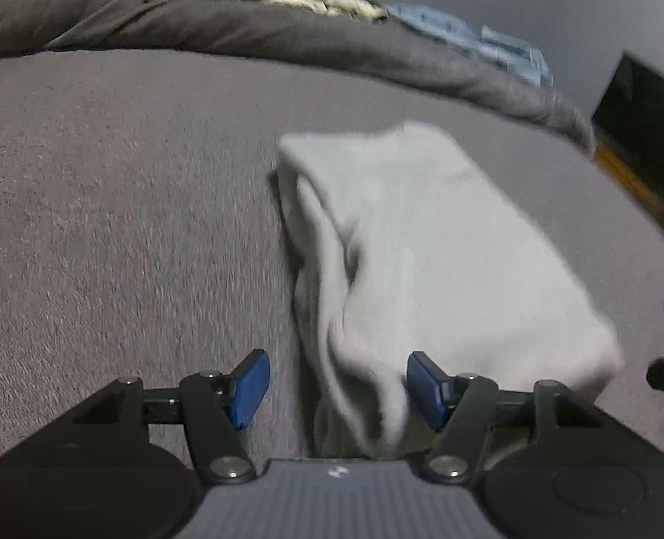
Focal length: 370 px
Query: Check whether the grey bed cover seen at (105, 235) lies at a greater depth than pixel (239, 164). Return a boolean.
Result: false
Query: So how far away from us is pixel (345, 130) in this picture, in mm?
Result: Roughly 511 mm.
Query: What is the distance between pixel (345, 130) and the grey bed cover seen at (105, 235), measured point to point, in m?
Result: ~0.364 m
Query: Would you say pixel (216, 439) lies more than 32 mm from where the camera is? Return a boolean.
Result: true
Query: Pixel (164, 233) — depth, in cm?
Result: Approximately 29.0 cm.
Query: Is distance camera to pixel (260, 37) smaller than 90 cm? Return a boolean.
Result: true
